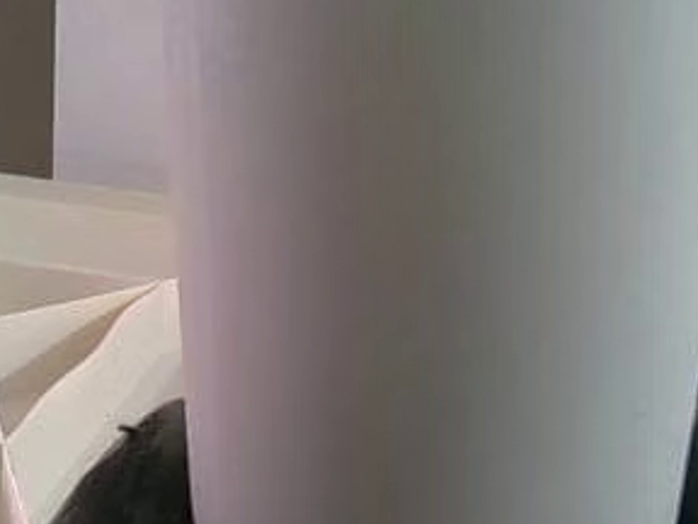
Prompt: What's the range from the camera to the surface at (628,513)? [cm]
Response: The camera is 6.2 centimeters from the surface at (628,513).

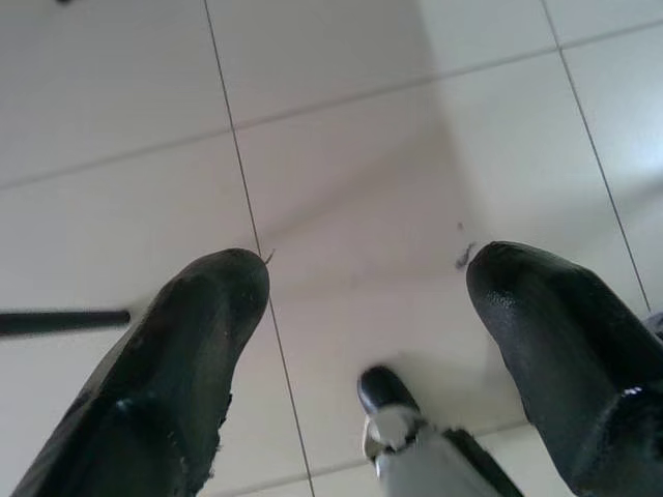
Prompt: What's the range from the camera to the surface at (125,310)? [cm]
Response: The camera is 70.0 centimeters from the surface at (125,310).

